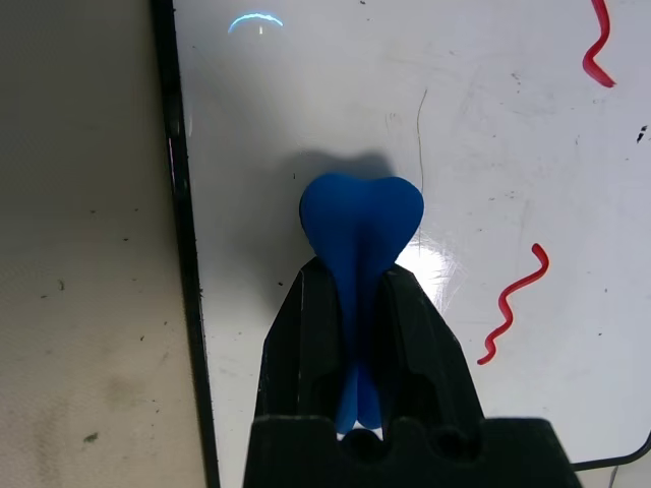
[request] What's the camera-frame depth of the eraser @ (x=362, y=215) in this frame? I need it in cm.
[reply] 11.6 cm
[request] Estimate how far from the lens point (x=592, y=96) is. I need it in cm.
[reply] 13.9 cm
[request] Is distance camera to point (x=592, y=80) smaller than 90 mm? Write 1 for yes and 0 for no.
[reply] 0
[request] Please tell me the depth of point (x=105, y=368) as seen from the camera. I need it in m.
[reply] 0.129 m
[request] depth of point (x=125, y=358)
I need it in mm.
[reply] 131 mm
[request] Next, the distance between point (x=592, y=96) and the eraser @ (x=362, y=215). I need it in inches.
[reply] 3.8 in
